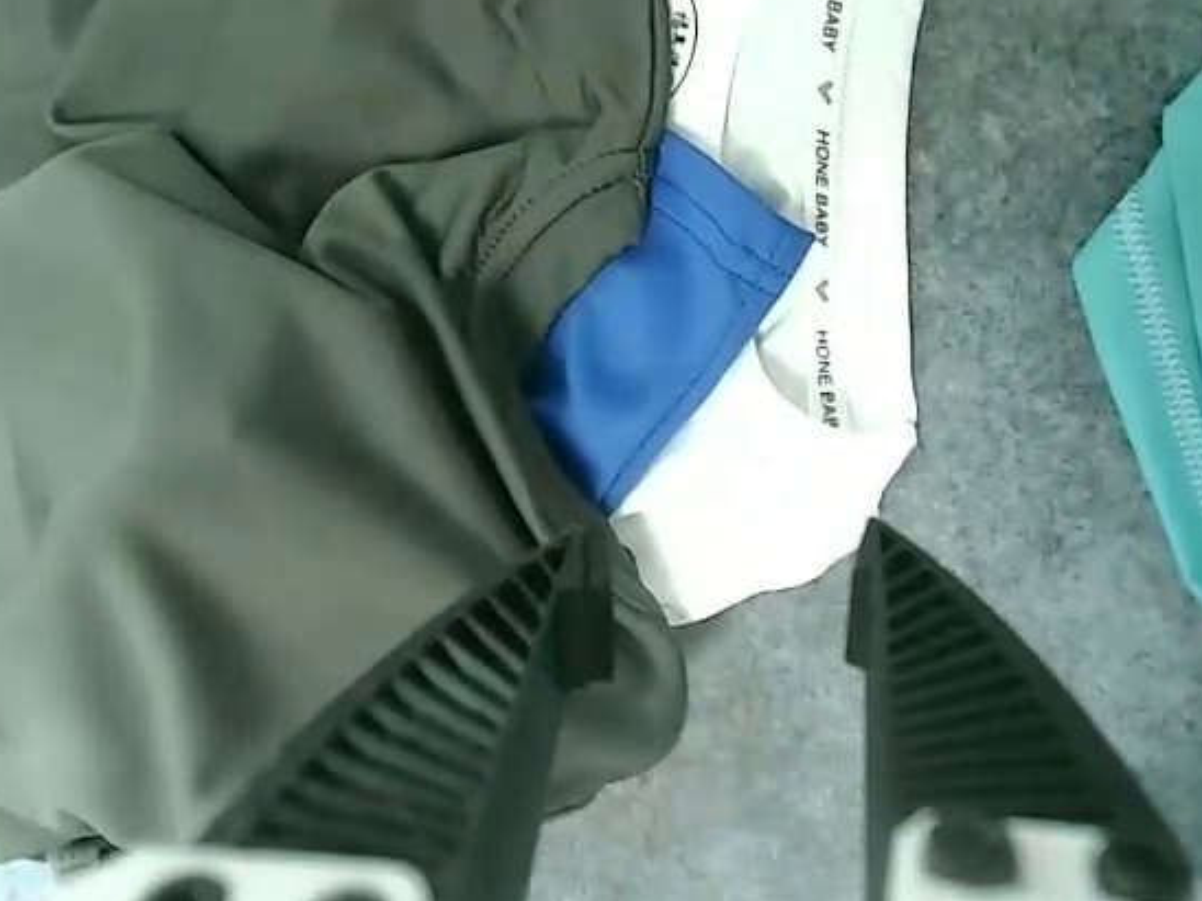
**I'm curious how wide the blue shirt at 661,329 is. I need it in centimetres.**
Just about 4.2 cm.

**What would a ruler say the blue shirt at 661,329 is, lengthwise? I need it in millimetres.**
Roughly 80 mm.

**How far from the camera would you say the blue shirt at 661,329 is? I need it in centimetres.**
It's roughly 24.3 cm from the lens.

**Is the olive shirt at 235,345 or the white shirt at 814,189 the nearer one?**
The olive shirt is the nearer one.

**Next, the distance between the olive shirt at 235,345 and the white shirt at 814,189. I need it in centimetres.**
They're about 13.7 cm apart.

